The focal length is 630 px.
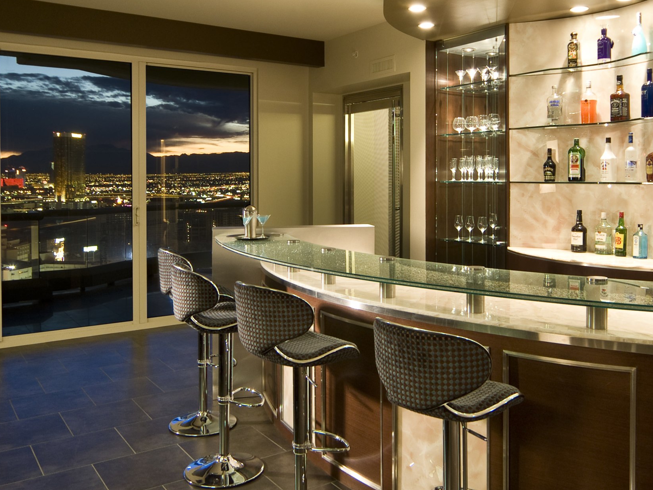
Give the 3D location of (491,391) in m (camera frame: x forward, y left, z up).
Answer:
(2.18, -0.58, -0.51)

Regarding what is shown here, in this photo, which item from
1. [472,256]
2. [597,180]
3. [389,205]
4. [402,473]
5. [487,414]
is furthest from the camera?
[389,205]

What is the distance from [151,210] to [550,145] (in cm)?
410

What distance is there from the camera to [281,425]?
12.4 ft

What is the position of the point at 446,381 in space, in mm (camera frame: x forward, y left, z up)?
(2018, -391, -441)

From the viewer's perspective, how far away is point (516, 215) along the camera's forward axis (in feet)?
16.1

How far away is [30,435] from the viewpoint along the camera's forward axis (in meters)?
3.91

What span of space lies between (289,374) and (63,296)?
3788 mm

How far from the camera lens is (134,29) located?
239 inches

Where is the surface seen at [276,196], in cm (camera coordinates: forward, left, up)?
(729, 57, 56)

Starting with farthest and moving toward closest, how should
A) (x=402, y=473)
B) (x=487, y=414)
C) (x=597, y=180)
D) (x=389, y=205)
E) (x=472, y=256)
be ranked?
(x=389, y=205) > (x=472, y=256) > (x=597, y=180) > (x=402, y=473) > (x=487, y=414)

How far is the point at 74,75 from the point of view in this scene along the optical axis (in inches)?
247

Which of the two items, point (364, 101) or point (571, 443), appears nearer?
point (571, 443)

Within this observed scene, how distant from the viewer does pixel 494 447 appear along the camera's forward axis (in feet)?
7.93

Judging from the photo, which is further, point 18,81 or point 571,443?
point 18,81

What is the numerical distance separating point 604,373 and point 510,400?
1.20ft

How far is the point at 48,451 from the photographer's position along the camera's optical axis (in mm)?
3678

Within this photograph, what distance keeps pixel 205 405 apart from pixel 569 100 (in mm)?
3365

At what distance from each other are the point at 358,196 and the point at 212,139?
1.74 meters

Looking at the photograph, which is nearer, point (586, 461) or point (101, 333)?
point (586, 461)

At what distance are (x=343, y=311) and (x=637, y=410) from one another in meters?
1.37

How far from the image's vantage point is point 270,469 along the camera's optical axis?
131 inches

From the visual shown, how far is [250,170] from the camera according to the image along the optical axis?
7.20m
